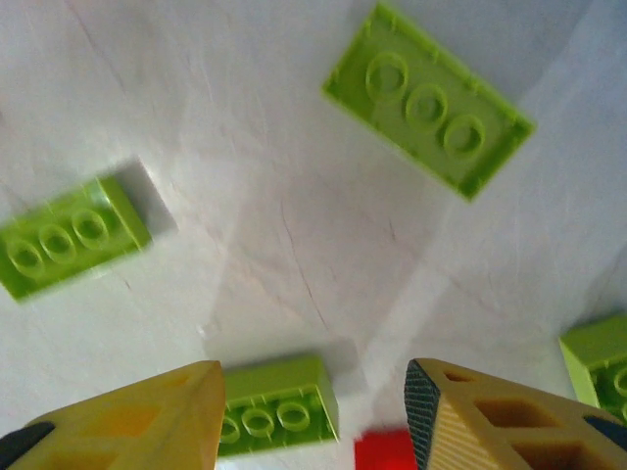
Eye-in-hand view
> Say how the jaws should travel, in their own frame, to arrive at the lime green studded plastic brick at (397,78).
Right by 2.6 cm, up by 6.4 cm, forward by 6.2 cm.
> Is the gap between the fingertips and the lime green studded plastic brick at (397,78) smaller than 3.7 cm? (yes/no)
No.
